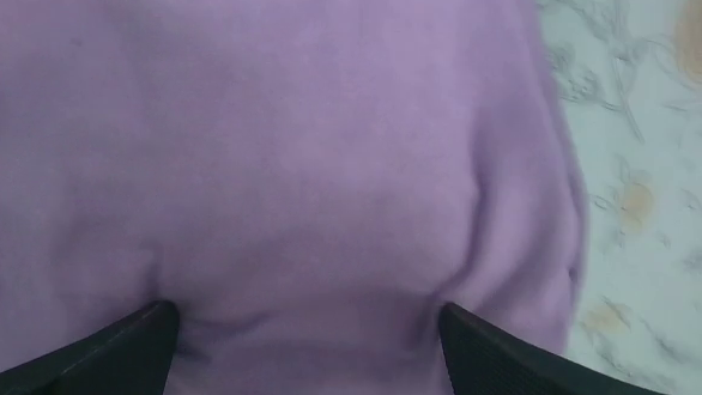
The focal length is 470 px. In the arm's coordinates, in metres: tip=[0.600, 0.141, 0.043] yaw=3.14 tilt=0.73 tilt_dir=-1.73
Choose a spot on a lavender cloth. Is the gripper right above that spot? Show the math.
Lavender cloth: at (309, 153)
Spot straight below the gripper: (304, 312)
Offset right in the image ≈ 0.002 m
Offset up in the image ≈ 0.050 m
Image right, in the arm's axes = (cos(yaw), sin(yaw)) = (cos(3.14), sin(3.14)) = (-1.000, 0.002)
Image up, in the arm's axes = (-sin(yaw), cos(yaw)) = (-0.002, -1.000)
Move = offset right * image right + offset up * image up = 0.002 * (-1.000, 0.002) + 0.050 * (-0.002, -1.000) = (-0.002, -0.050) m
New position = tip + move = (0.600, 0.141) + (-0.002, -0.050) = (0.598, 0.091) m
Distance to move = sqrt((-0.002)^2 + (-0.050)^2) = 0.050 m
Lined up (within 0.02 m)? 0.050 >= 0.02, so no
